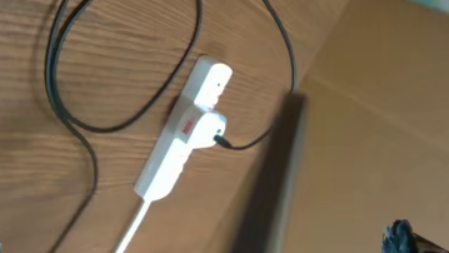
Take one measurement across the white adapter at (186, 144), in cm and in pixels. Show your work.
Actual size ≈ 20.8 cm
Endpoints: (159, 199), (226, 65)
Apparent size = √((226 - 159)² + (199 - 65)²) = 150 px
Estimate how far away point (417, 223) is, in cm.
71.2
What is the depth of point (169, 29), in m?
0.438
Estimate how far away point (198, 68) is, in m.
0.505
